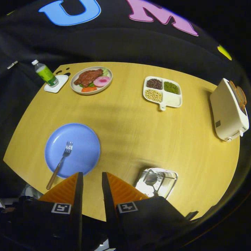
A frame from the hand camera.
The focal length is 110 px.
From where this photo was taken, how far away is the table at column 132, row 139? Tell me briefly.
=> Depth: 36.1 cm.
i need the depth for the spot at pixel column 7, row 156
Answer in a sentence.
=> It's about 32.9 cm away.
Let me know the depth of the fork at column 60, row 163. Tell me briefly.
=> 30.8 cm from the camera.
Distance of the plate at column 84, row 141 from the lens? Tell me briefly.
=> 35.5 cm, roughly.
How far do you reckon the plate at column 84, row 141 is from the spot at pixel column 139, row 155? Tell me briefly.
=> About 18.4 cm.
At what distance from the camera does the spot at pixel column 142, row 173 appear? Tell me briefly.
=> 31.1 cm, roughly.
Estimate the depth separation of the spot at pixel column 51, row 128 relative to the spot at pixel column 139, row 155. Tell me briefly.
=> 5.5 cm.
